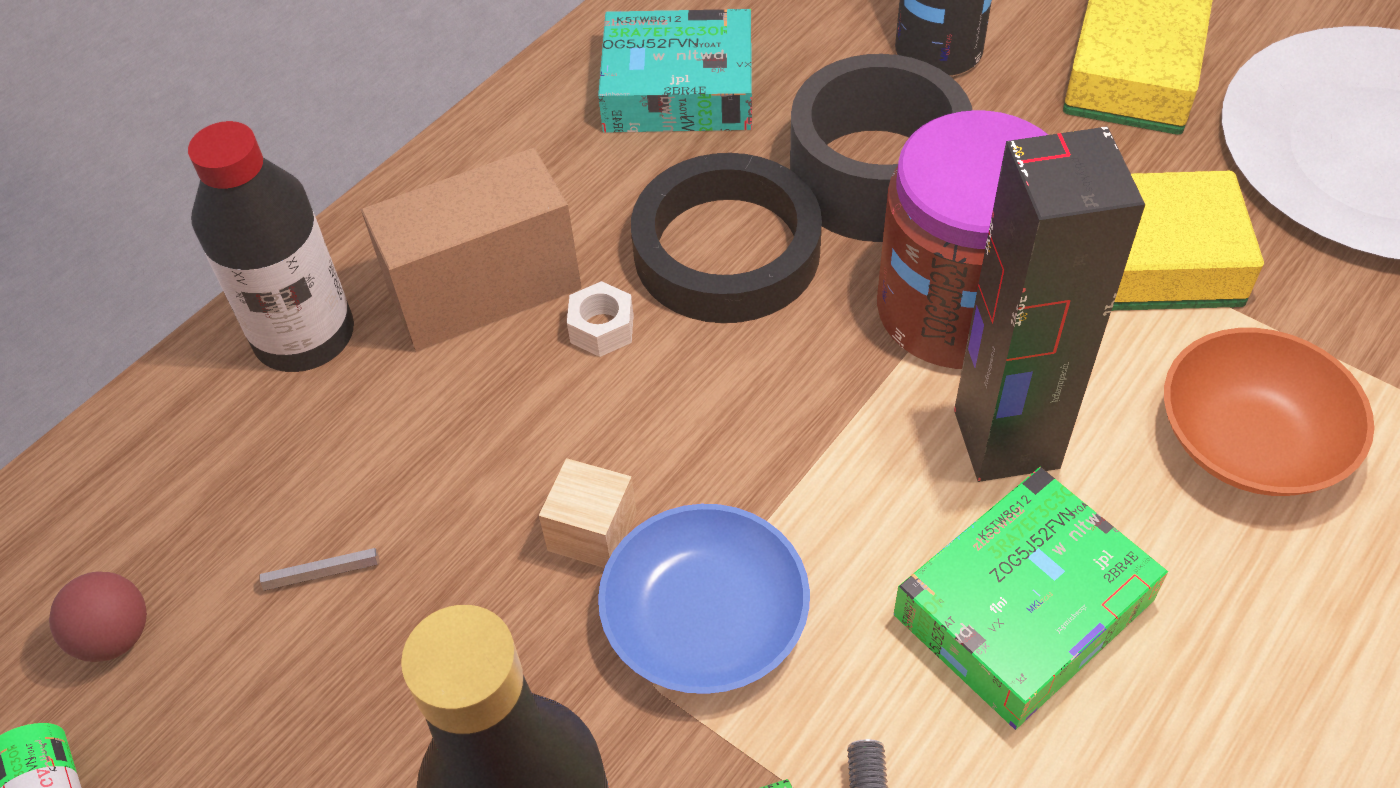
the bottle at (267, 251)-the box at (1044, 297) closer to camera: box
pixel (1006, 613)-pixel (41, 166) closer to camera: pixel (1006, 613)
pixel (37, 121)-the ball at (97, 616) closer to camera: ball at (97, 616)
